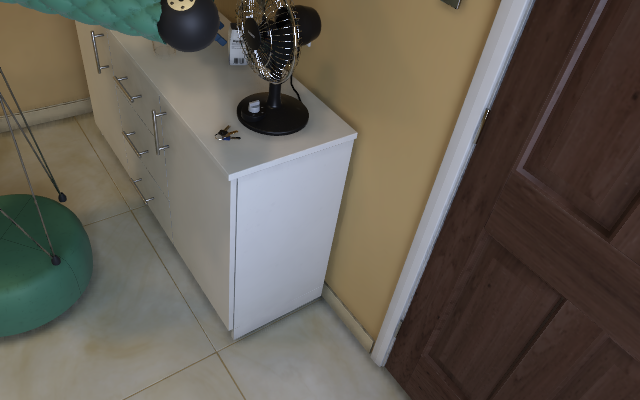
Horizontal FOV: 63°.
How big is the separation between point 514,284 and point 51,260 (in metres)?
1.447

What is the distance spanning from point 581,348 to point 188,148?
1.138 m

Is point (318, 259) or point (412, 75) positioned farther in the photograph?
point (318, 259)

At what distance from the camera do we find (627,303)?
1.003m

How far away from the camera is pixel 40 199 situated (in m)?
1.943

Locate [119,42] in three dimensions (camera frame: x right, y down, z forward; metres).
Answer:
(-0.663, -0.521, 1.716)

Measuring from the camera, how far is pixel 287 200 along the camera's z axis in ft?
5.011

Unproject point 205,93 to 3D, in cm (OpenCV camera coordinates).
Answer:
(-34.3, -31.9, 155.5)

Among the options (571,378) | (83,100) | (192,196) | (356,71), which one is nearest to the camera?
(571,378)

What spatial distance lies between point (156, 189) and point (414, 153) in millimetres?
1082

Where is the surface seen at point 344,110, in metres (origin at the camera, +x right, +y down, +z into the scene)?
(0.073, -0.267, 1.549)

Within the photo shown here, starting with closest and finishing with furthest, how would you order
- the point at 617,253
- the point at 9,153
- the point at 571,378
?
the point at 617,253, the point at 571,378, the point at 9,153

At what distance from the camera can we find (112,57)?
189.5cm

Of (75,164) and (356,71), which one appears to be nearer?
(356,71)

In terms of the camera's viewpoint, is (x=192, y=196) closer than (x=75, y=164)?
Yes

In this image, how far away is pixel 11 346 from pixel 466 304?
4.869 ft

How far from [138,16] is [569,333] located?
1.091 meters

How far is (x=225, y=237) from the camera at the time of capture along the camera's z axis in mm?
1510

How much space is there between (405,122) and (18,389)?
145.0cm

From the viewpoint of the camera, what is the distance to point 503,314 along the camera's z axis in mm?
1290

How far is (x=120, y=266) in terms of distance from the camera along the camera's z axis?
6.675ft

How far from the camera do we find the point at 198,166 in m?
1.504

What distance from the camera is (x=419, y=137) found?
1.323 m
